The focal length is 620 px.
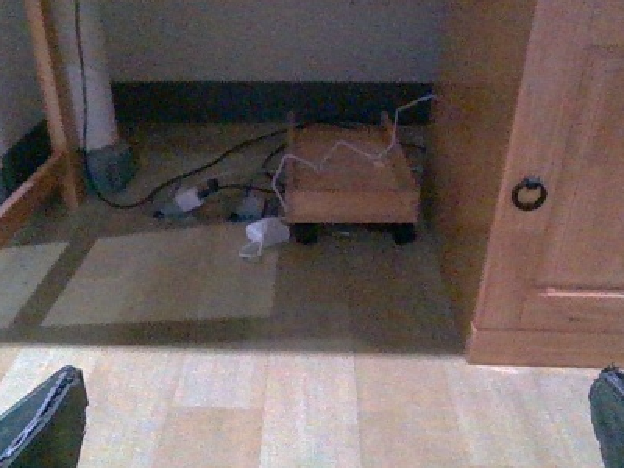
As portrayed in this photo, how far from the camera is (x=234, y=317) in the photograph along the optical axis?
1.009 meters

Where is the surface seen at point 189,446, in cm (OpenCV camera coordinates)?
(-15.6, 27.1, 77.4)

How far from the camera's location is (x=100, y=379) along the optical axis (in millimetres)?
876

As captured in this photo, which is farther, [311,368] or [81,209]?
[81,209]

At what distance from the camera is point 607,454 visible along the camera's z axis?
0.321ft

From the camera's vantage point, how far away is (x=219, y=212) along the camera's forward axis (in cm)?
132.2

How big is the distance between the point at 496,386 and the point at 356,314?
250mm

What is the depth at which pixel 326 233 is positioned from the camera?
49.54 inches

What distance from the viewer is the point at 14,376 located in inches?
34.32

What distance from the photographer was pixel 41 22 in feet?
3.833

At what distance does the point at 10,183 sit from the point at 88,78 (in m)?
0.270

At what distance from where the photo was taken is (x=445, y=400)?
858 mm

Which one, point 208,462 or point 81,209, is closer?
point 208,462

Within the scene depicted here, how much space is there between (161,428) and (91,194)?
2.463 feet

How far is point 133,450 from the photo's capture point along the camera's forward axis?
0.767 meters

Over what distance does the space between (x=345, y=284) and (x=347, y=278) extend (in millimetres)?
19

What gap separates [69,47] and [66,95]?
96 mm

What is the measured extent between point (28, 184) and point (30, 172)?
0.189 meters

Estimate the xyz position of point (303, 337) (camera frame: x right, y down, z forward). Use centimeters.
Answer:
(-1.4, 16.3, 97.0)

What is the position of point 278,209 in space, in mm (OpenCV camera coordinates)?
(-73, -52, 1346)

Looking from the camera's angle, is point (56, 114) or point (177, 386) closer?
point (177, 386)
